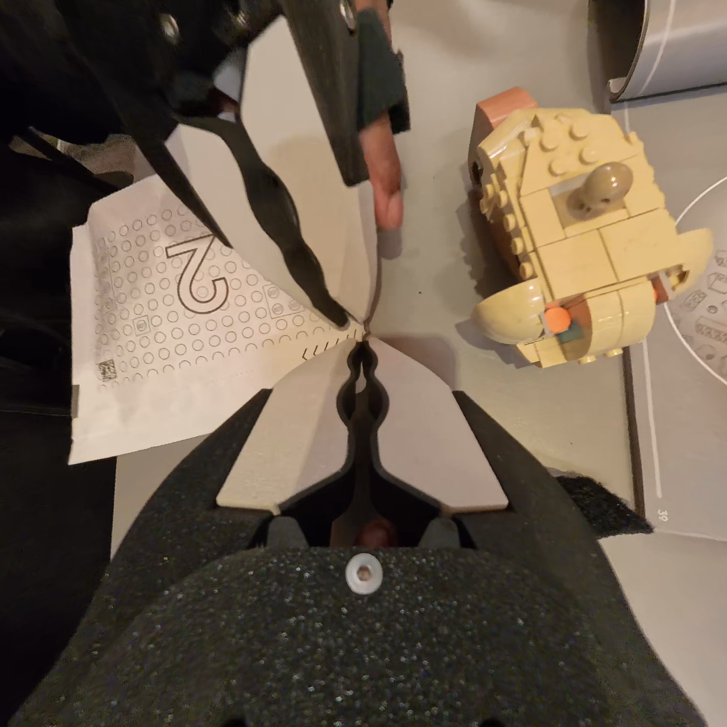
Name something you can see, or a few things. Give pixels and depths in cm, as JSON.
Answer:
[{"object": "grey instruction booklet", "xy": [688, 393], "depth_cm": 11.5}, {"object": "tan brick-built model", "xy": [582, 244], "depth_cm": 8.5}, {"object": "grey table", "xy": [452, 98], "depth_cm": 16.8}]

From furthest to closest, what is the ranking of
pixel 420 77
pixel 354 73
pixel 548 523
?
pixel 420 77
pixel 354 73
pixel 548 523

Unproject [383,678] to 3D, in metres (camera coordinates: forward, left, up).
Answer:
(0.040, -0.003, -0.041)

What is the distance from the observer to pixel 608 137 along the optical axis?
3.39 inches

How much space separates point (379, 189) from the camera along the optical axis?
11.3cm

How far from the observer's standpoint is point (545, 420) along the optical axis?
128 millimetres

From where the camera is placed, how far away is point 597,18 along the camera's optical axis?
0.156m

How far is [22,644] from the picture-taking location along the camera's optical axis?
15.8 centimetres

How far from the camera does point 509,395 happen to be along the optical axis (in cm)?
13.3

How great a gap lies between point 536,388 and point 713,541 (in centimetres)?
7.5

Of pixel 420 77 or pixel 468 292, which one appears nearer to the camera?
pixel 468 292

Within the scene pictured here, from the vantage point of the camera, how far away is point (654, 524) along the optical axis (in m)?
0.110

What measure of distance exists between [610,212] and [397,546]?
139 mm

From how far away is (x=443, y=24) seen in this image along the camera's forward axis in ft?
0.585

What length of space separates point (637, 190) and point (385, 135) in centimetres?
7.7

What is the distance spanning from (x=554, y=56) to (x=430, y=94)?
0.208 feet

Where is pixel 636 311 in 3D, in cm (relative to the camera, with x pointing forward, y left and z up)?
(8.4, -7.5, 1.4)
